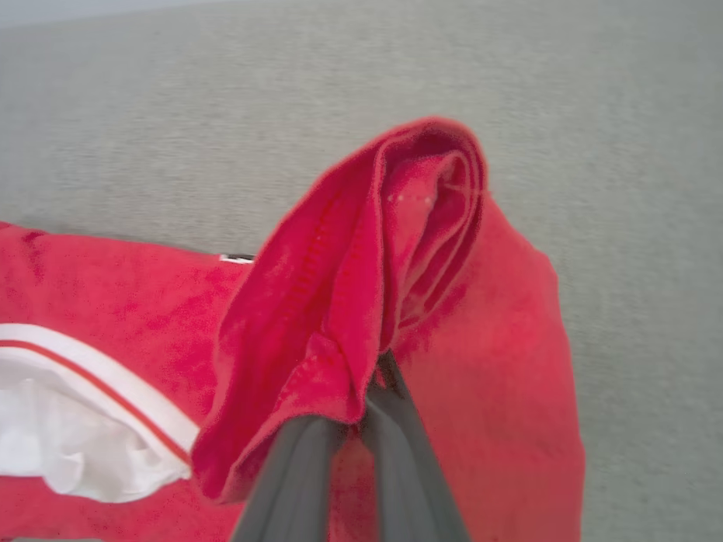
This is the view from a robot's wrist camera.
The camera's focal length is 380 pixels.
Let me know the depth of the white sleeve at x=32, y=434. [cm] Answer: 16.4 centimetres
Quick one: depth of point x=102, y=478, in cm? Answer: 15.4 centimetres
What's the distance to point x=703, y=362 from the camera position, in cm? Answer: 18.6 centimetres
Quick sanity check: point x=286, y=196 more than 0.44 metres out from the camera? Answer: No
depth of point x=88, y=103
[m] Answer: 0.260 metres
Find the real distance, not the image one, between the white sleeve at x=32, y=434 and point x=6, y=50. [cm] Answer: 33.2 centimetres
